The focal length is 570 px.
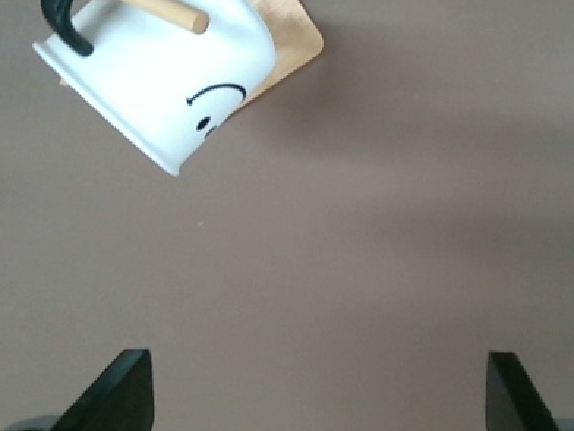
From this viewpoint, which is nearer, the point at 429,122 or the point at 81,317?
the point at 429,122

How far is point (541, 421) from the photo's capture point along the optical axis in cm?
11.4

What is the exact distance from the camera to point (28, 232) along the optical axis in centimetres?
62.2

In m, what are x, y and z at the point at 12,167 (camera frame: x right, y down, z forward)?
(-0.277, -0.050, 0.610)

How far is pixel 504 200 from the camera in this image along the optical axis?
1.796 ft

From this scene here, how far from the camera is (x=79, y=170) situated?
0.60 m

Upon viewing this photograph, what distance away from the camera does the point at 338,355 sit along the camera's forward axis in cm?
60.6

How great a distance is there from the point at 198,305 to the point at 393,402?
0.23m

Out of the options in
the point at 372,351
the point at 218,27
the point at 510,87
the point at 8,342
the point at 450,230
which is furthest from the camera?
the point at 8,342

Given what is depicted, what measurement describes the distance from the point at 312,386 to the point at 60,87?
40.0 centimetres

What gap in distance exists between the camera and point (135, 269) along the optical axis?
61.5 cm

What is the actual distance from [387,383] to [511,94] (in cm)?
32.5

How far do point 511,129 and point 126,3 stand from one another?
0.40m

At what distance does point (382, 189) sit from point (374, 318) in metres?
0.14

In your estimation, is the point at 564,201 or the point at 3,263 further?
the point at 3,263

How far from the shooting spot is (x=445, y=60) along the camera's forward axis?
52.6 cm

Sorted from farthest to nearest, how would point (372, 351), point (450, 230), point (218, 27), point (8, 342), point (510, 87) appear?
1. point (8, 342)
2. point (372, 351)
3. point (450, 230)
4. point (510, 87)
5. point (218, 27)

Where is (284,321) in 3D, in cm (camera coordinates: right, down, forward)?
(-0.1, 10.9, 60.6)

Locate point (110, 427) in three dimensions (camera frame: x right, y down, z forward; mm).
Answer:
(-39, 47, 136)

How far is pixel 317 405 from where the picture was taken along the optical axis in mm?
622

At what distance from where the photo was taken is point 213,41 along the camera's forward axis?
26.6 cm

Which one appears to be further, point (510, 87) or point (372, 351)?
point (372, 351)

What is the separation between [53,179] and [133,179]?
0.273 ft
